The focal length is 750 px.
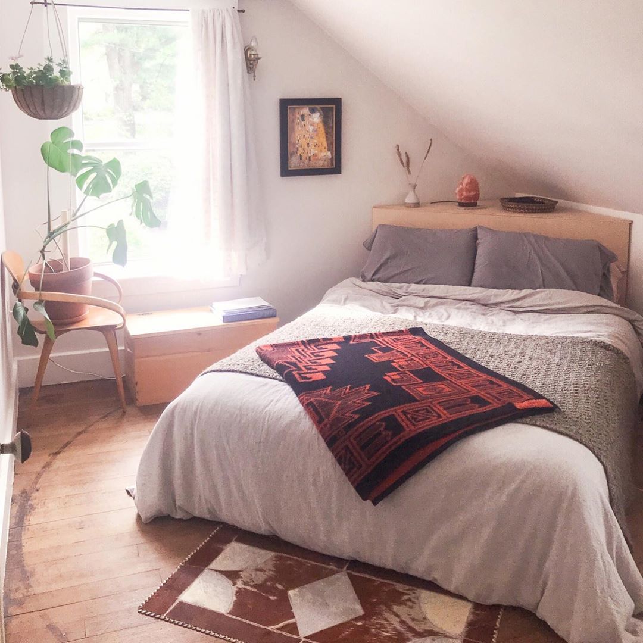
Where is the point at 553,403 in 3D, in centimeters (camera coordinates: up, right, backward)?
(-27, 75, -242)

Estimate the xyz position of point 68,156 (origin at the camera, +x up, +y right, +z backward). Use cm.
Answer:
(74, -114, -337)

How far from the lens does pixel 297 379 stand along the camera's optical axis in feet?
8.59

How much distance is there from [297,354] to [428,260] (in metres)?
1.32

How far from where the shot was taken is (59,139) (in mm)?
3355

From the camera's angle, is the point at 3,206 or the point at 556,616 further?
the point at 3,206

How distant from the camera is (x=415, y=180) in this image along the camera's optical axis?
4535 millimetres

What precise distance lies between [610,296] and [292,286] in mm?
1774

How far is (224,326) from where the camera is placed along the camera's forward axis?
3844mm

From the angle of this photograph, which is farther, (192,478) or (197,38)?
(197,38)

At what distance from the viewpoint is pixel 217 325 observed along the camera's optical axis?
12.5 feet

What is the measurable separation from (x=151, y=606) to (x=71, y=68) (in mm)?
2707

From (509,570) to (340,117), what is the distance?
288 centimetres

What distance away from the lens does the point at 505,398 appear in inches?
95.1

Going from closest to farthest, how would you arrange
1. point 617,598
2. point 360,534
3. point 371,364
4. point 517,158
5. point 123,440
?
1. point 617,598
2. point 360,534
3. point 371,364
4. point 123,440
5. point 517,158

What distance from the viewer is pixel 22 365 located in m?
3.93

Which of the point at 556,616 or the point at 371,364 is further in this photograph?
the point at 371,364

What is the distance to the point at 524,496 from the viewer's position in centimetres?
211

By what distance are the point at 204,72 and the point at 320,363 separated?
1.87 metres

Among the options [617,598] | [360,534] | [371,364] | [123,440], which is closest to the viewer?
[617,598]

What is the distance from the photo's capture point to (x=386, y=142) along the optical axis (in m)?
4.43

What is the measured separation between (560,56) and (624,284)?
1432mm

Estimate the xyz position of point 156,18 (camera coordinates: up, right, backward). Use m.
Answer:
(1.56, -0.85, -3.84)
